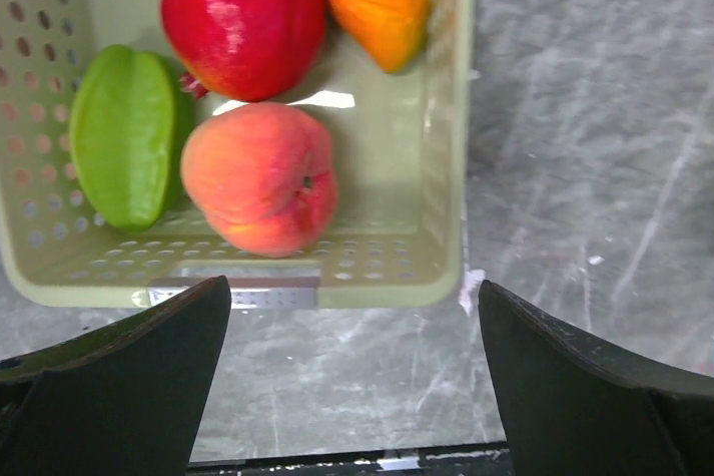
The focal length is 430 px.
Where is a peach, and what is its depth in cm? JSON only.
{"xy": [255, 157], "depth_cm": 19.4}
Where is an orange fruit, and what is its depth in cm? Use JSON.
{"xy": [383, 19], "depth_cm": 20.7}
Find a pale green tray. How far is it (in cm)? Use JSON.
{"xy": [383, 263], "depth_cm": 22.6}
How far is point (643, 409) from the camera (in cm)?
5.9
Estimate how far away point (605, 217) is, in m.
0.274
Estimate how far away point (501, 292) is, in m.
0.127
